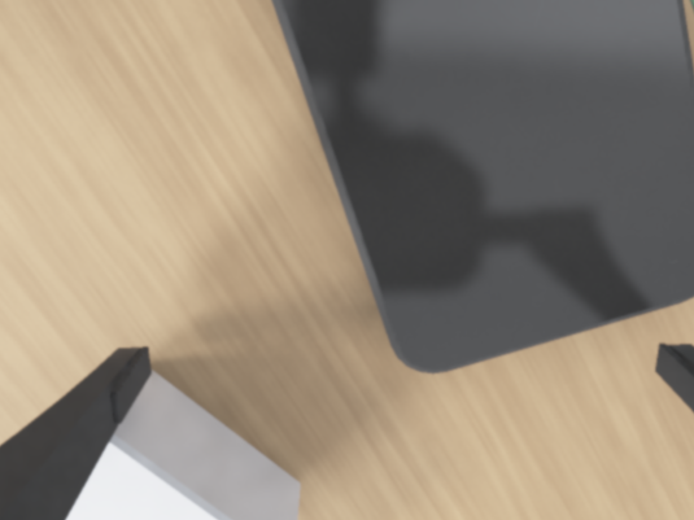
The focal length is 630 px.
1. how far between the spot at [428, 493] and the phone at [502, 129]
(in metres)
0.095 m
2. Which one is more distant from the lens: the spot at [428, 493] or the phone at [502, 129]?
the spot at [428, 493]
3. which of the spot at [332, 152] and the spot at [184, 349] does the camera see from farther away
the spot at [184, 349]
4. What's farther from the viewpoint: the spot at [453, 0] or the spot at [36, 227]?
the spot at [36, 227]
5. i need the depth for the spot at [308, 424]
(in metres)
0.155 m
